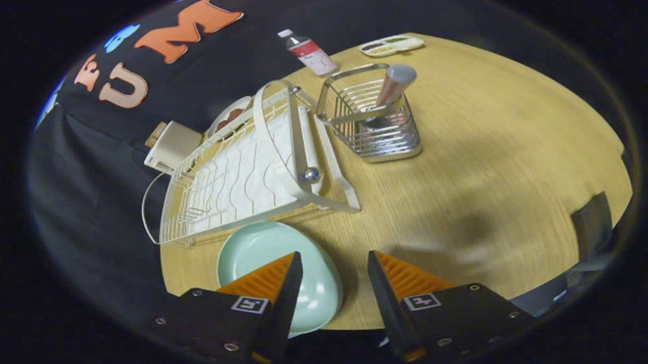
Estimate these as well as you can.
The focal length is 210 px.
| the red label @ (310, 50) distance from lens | 0.365 m |
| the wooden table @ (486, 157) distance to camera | 0.176 m |
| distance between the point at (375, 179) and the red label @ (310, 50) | 0.353 m |
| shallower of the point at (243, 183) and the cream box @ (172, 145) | The point at (243, 183) |
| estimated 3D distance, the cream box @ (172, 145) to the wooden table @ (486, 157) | 0.747 m |
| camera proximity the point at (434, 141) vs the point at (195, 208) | The point at (434, 141) |
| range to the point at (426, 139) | 0.224 m |
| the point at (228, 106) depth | 0.704 m |
